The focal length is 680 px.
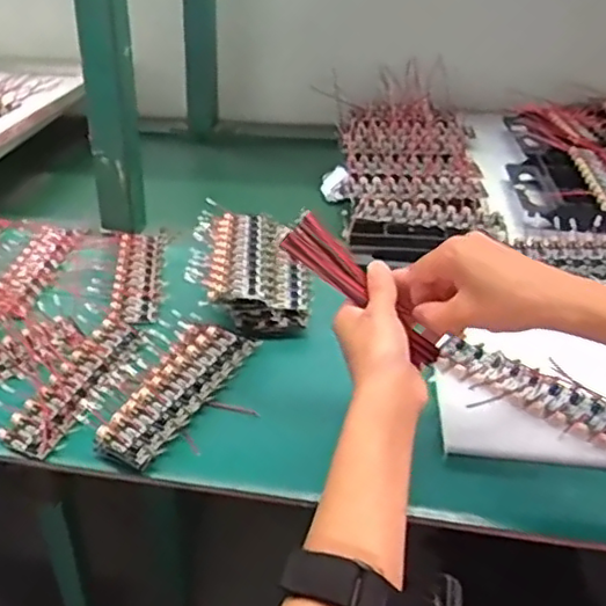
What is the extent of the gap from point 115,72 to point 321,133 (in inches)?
17.58

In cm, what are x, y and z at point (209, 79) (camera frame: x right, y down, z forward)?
(-14.8, -35.3, 103.7)

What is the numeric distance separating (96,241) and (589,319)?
0.52 m

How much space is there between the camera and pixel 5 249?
0.72 m

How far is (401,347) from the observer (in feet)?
1.44

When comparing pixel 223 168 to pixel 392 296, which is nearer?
pixel 392 296

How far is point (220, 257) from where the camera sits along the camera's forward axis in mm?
658

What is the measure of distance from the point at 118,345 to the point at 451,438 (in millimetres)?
287

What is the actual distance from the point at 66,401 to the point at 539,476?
13.99 inches

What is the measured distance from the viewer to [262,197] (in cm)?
91.4

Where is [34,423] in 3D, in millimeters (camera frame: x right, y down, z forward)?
(-206, 92, 524)

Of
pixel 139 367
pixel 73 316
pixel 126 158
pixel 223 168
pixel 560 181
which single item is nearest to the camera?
pixel 139 367

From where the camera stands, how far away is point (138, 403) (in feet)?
1.75

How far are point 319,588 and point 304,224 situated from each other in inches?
9.18

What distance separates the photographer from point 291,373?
0.60m

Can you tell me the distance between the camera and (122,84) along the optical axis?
2.201 ft

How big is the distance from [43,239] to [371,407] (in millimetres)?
475

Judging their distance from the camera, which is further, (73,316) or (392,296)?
(73,316)

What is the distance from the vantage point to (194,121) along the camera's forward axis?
41.60 inches

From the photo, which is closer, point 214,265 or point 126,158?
point 214,265

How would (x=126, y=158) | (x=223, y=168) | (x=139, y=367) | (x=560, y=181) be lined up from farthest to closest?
(x=223, y=168), (x=560, y=181), (x=126, y=158), (x=139, y=367)

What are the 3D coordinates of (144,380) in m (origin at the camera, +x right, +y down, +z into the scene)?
(-0.129, 0.062, 0.555)

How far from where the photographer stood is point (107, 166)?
0.71 m
